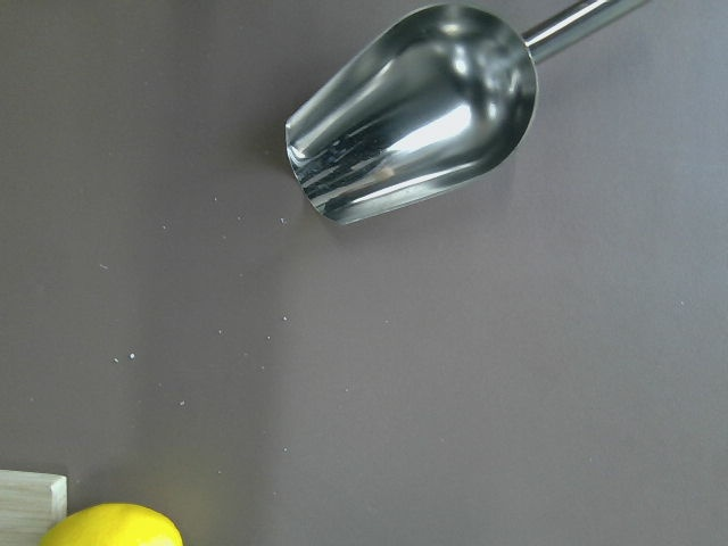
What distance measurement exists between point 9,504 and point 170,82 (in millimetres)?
290

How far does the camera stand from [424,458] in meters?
0.343

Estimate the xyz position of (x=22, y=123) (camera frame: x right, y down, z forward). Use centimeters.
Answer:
(-21.6, -9.3, 33.0)

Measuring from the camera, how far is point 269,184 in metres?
0.331

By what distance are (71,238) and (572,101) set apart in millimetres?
326

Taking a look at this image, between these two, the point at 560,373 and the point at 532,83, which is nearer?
the point at 532,83

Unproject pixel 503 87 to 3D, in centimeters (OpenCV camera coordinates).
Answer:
(7.7, -10.3, 29.3)

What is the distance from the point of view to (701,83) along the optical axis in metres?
0.321

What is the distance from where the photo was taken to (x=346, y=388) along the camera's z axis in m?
0.340

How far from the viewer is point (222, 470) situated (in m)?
0.346

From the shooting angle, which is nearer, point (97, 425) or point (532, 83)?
point (532, 83)

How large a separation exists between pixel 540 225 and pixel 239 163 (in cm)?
19.3

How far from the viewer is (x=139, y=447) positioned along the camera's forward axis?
1.135 feet

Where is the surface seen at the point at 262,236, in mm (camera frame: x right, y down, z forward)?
(-65, -22, 333)

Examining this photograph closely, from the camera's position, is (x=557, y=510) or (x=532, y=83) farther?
(x=557, y=510)

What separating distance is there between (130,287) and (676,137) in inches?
13.99

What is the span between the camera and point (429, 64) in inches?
11.67

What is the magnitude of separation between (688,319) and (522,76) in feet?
0.616

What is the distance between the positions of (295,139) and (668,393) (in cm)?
28.4

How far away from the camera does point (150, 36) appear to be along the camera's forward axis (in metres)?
0.325

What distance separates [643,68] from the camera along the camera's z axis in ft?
1.053
